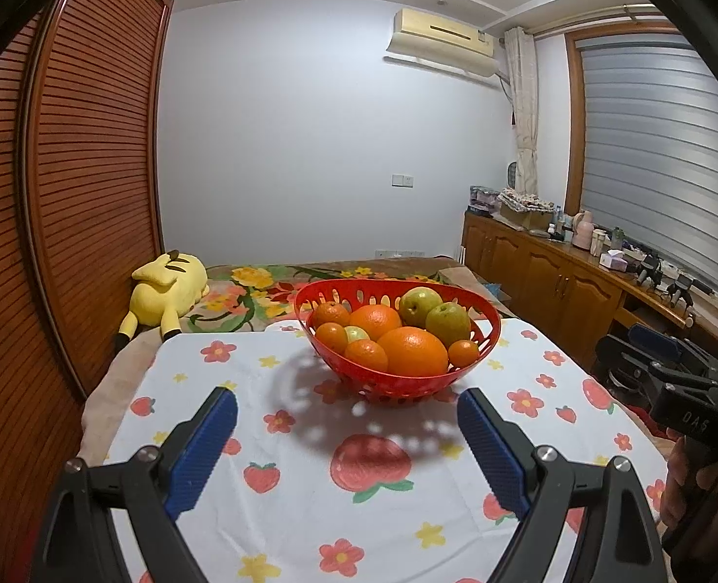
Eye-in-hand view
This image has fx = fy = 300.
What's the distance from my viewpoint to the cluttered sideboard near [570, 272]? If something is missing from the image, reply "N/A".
1330 millimeters.
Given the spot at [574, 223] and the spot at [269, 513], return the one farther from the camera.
The spot at [574, 223].
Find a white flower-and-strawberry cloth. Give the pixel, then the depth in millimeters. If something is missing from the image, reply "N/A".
[302, 496], 216 millimeters
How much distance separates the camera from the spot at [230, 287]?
1213 millimeters.
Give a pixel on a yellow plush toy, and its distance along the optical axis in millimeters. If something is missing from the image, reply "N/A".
[168, 289], 848 millimeters
